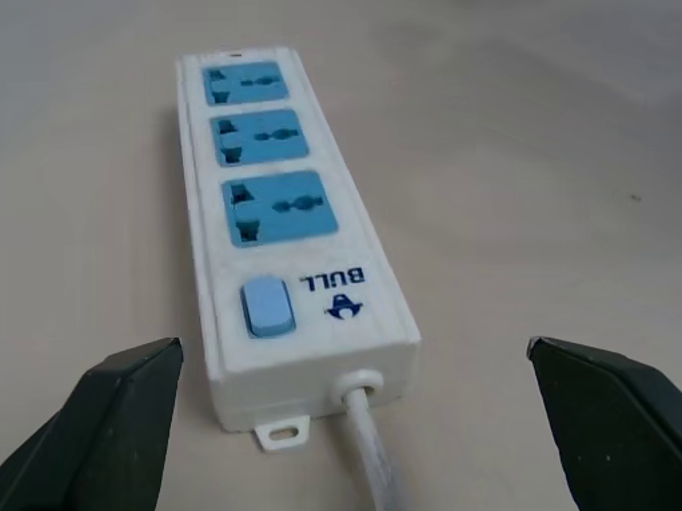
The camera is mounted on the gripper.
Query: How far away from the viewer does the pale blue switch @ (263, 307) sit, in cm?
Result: The pale blue switch @ (263, 307) sits about 13.9 cm away.
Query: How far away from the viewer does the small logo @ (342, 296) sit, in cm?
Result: The small logo @ (342, 296) sits about 14.4 cm away.
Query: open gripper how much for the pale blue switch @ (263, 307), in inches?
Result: Best guess: 0.5 in.
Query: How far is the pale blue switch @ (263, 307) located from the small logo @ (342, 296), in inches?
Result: Estimated: 0.9 in.
